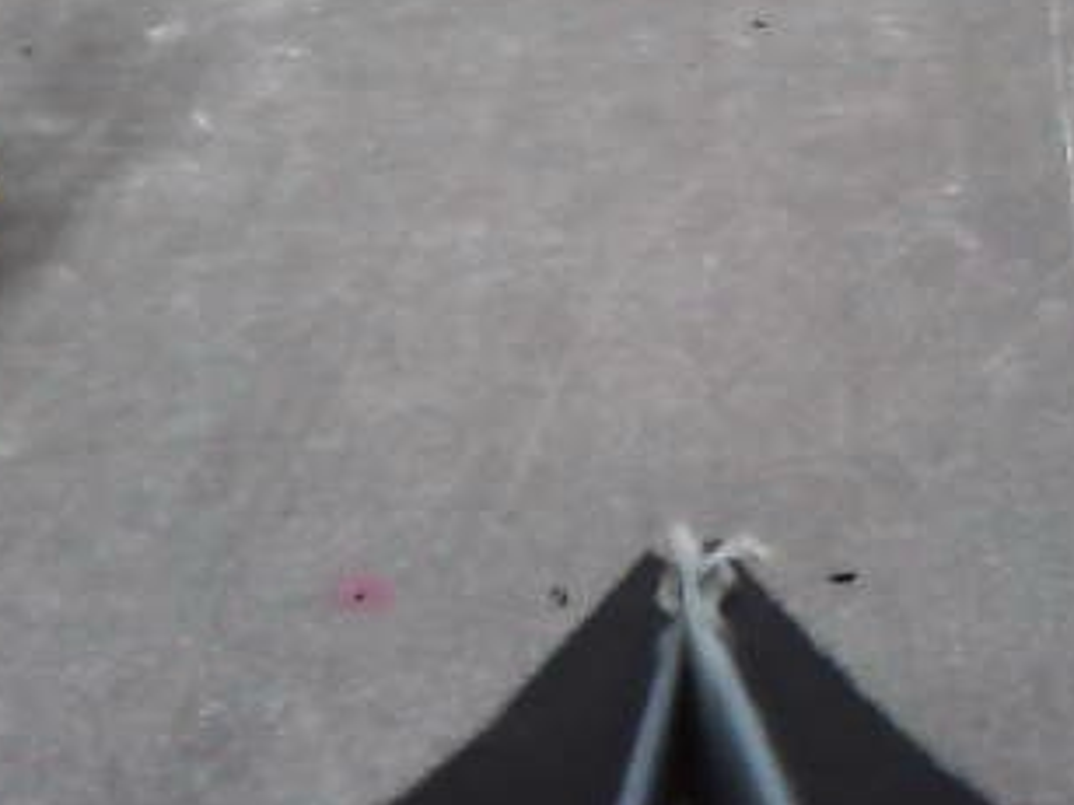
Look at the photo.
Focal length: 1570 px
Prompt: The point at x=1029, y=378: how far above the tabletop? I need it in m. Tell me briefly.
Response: Its height is 0.000 m.

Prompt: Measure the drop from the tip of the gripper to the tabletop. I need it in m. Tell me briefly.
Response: I'd estimate 0.116 m.

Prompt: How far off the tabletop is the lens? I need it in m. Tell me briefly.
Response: It's 0.210 m up.

